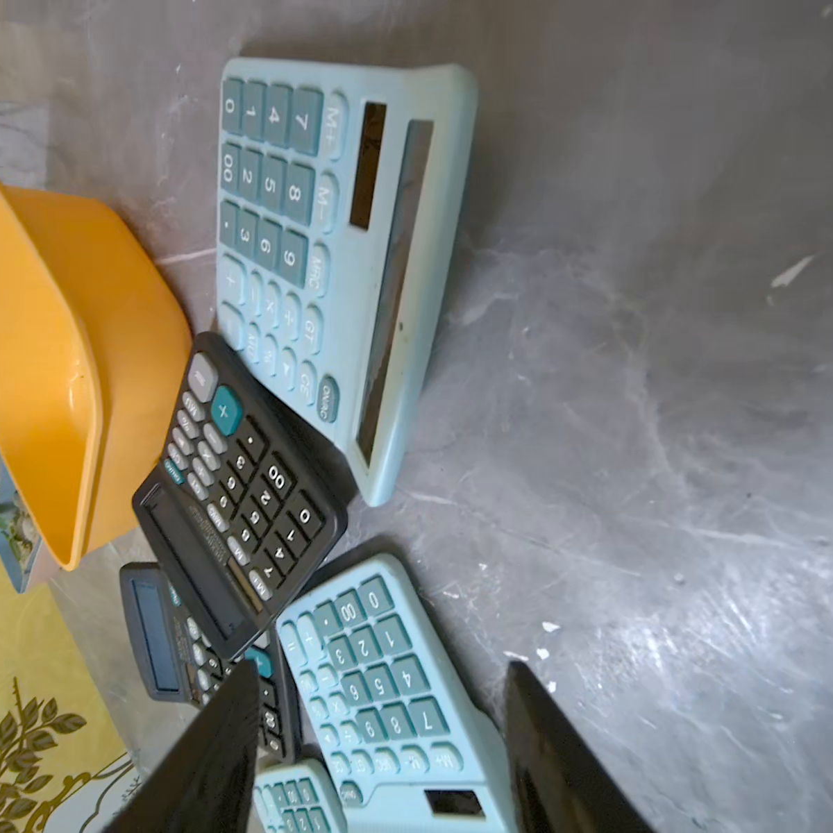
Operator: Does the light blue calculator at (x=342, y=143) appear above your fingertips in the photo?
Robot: yes
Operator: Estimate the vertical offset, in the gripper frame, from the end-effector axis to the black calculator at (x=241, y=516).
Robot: down 3 inches
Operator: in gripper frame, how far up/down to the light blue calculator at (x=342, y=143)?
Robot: up 4 inches
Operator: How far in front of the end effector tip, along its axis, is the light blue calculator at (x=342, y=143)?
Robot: about 5 inches
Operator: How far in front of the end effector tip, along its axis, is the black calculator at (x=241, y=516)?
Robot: about 6 inches
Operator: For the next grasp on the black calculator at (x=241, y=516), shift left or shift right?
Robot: left
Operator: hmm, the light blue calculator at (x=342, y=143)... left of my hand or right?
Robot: left
